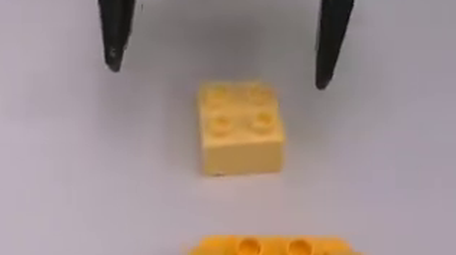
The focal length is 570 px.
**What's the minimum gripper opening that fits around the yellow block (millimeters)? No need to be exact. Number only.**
34

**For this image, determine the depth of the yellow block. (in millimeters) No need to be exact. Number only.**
227

